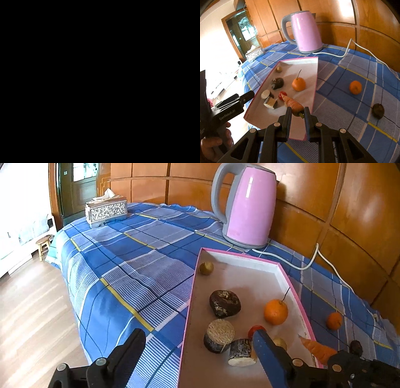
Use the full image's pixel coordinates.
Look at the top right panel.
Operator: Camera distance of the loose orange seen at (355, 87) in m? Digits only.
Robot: 0.176
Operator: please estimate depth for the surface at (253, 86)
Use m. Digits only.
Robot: 0.325
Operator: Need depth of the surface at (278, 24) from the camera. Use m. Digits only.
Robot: 0.683
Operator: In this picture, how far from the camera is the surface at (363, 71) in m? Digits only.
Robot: 0.243
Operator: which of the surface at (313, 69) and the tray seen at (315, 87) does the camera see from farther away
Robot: surface at (313, 69)
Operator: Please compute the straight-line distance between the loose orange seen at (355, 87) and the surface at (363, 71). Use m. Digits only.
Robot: 0.138
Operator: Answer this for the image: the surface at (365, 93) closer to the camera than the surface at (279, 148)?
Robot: No
